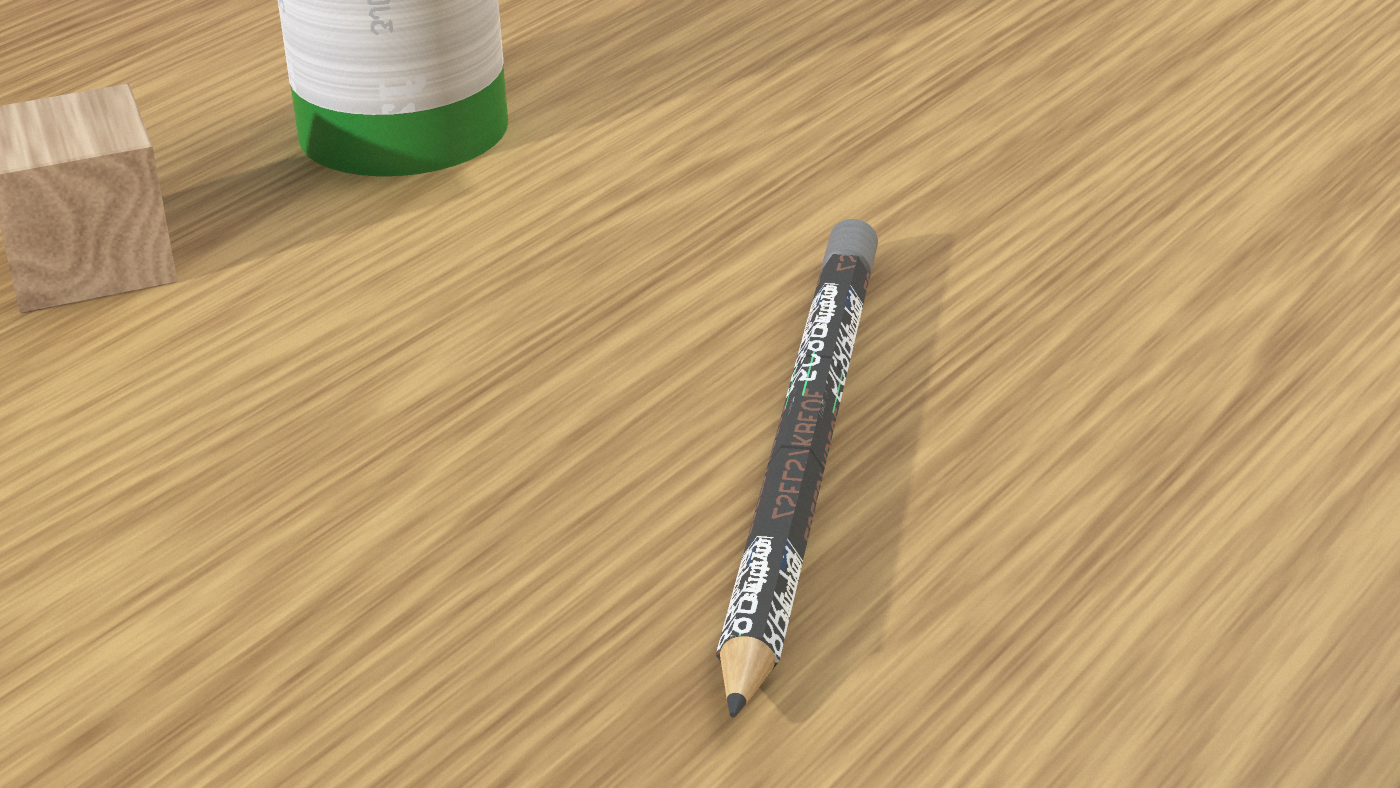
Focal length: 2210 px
Along the viewing direction, how far away is the cube located at 81,199 (centimetres)? Number only.
=> 43.2
How far from the camera would you say the pencil located at 795,468 is (centimetres)? Number only.
=> 37.0
the depth at the surface at 1061,569 (centimetres)? Number only.
=> 36.0
What depth would a depth sensor at the camera report for the surface at 133,163 (centimetres)? Number only.
=> 43.2
Work out how much farther the surface at 1237,186 lies from the camera than the surface at 893,677 does. Give it in centimetres. Number only.
=> 13.1
